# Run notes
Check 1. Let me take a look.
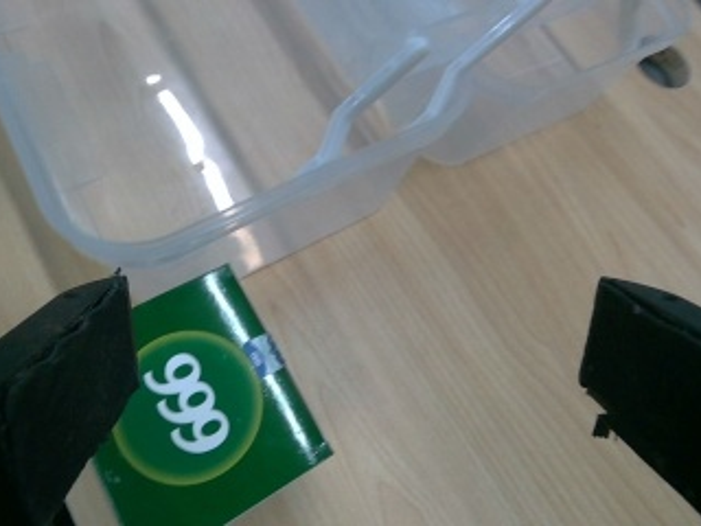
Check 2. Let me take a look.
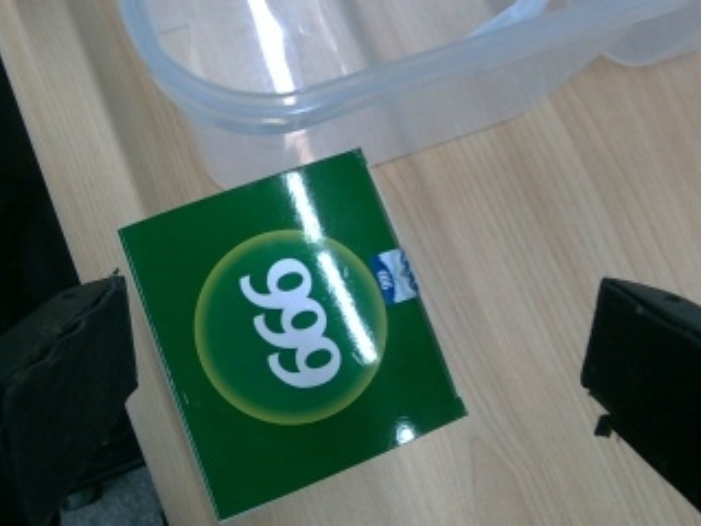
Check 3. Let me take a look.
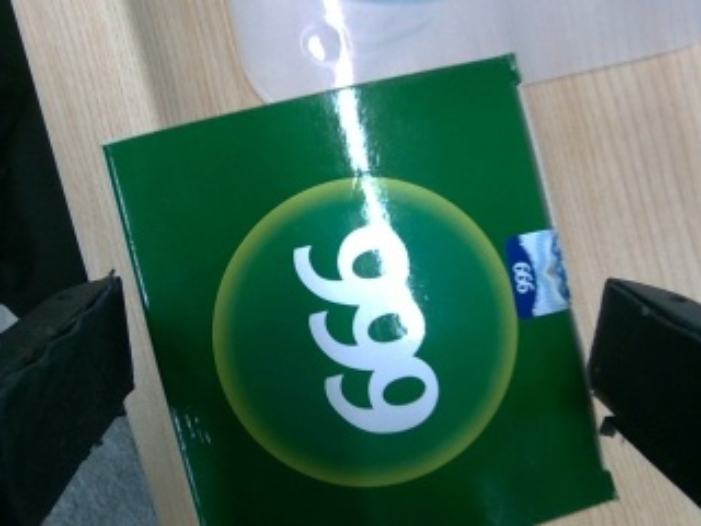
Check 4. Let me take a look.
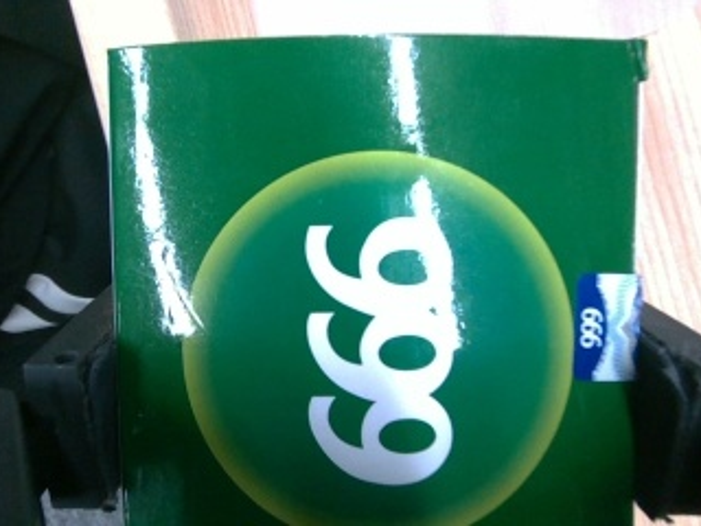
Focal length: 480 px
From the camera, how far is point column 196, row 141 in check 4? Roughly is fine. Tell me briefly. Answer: It's roughly 6 cm from the lens.
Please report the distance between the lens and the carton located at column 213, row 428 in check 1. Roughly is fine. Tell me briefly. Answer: Its depth is about 17 cm.
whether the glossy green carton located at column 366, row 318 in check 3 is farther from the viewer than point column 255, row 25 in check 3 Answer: No.
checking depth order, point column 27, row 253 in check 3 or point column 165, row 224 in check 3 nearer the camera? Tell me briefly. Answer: Point column 165, row 224 in check 3 is closer.
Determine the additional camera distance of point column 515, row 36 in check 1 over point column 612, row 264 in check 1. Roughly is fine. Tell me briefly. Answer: Point column 515, row 36 in check 1 is farther by 5 cm.
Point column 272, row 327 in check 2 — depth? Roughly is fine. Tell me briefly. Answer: Estimated at 13 cm.
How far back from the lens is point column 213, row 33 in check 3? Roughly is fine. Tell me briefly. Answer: I'd say 15 cm.
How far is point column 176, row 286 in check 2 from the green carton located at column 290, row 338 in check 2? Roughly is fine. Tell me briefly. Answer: roughly 4 cm
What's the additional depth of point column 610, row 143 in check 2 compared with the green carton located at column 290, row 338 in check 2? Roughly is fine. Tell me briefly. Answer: The gap is 12 cm.
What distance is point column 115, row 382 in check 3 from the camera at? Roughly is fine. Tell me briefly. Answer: 8 cm or so.
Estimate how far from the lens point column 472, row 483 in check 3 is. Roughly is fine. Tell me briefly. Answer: 9 cm or so.
